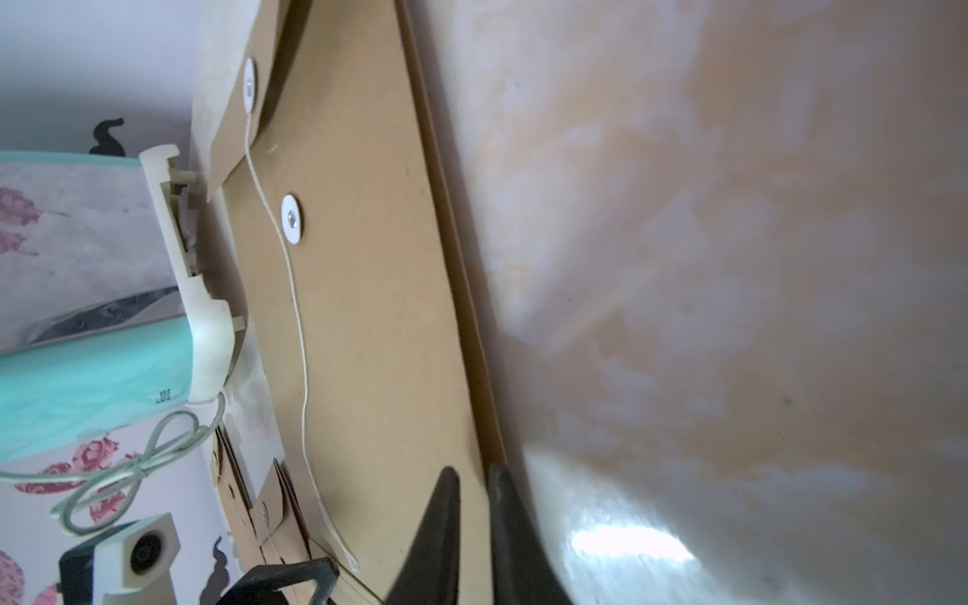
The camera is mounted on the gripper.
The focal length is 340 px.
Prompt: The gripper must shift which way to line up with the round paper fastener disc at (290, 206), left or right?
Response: left

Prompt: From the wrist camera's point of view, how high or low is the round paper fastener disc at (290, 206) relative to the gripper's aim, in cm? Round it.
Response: up by 5

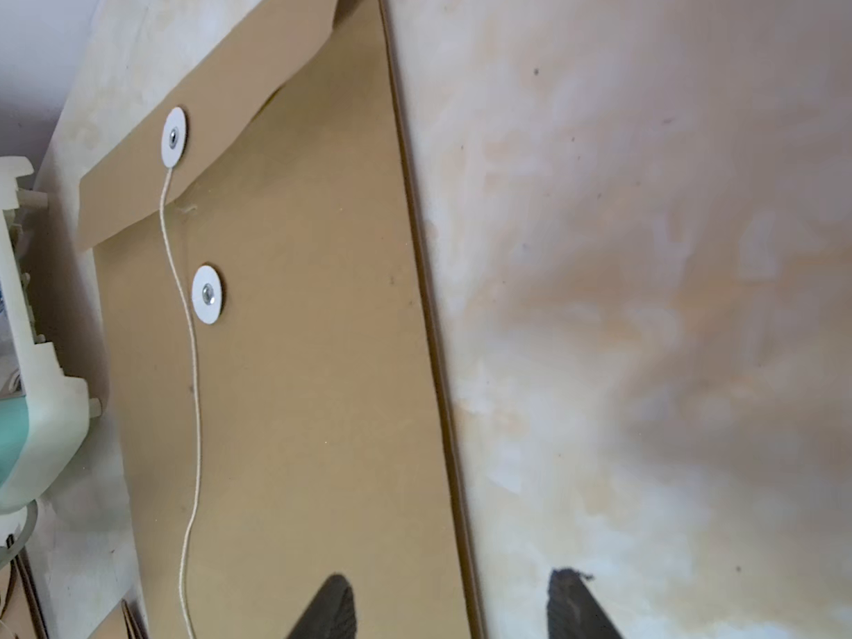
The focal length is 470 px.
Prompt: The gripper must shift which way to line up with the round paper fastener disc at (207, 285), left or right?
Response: left

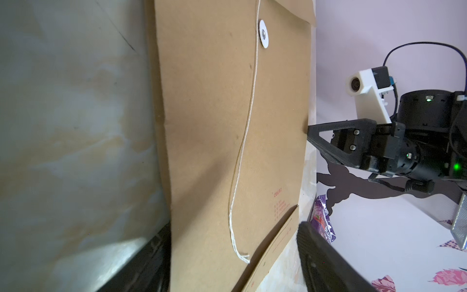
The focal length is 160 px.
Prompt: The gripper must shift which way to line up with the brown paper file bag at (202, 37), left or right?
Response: left

